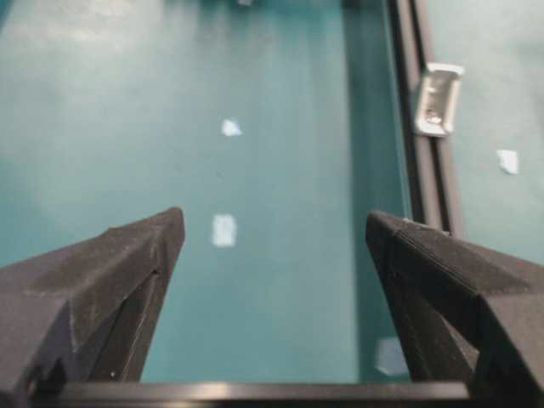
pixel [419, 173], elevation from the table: 3.5 cm.
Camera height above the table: 25.9 cm.
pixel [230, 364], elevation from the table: 0.0 cm.
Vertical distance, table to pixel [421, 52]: 3.4 cm.
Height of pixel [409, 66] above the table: 3.5 cm.
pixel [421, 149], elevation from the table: 3.6 cm.
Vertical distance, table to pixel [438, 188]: 3.3 cm.
